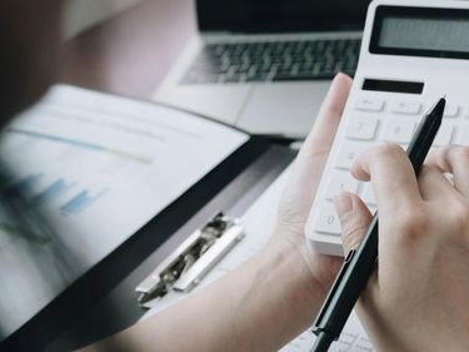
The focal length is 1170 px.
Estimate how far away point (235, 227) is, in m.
0.769
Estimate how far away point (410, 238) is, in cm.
57.0
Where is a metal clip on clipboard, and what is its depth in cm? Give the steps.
Location: (190, 259)
Endpoints: (138, 302), (238, 221)
Size in pixels = sqrt((238 - 138)^2 + (302 - 221)^2) = 129 px
Actual size: about 8.2 cm
Depth = focal length * actual size / size in pixels = 1170 * 8.2 / 129 = 74.4 cm
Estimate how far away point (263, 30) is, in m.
1.058
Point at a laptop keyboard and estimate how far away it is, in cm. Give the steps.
Location: (274, 62)
Endpoints: (188, 70), (358, 55)
Size in pixels = sqrt((358 - 188)^2 + (70 - 55)^2) = 171 px
Actual size: about 14.7 cm
Depth = focal length * actual size / size in pixels = 1170 * 14.7 / 171 = 100.6 cm
